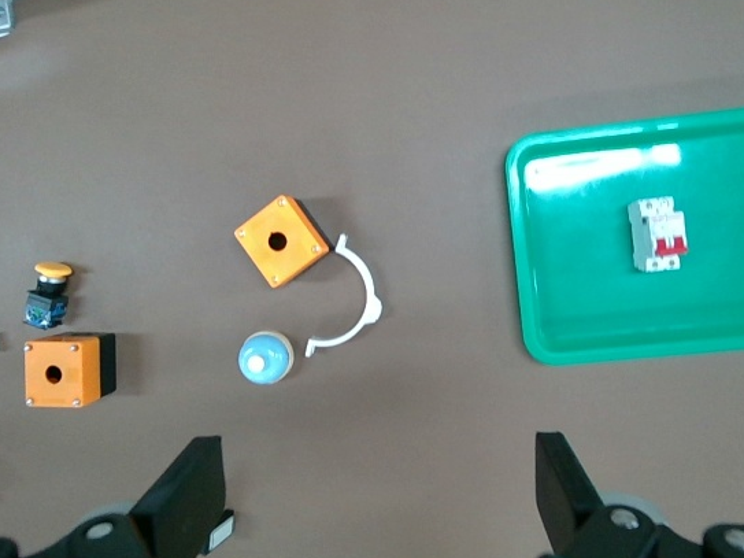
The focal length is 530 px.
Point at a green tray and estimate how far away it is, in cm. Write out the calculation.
Position in the image: (737, 169)
Opposite edges: (657, 119), (679, 354)
Size in pixels = √((679 - 657)² + (354 - 119)²) = 236 px
True size ≈ 26.3 cm
Distance from the camera = focal length · true size / size in pixels = 530 · 26.3 / 236 = 59.1 cm
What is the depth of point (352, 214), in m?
0.641
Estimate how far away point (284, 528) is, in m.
0.664
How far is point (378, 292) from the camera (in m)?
0.641
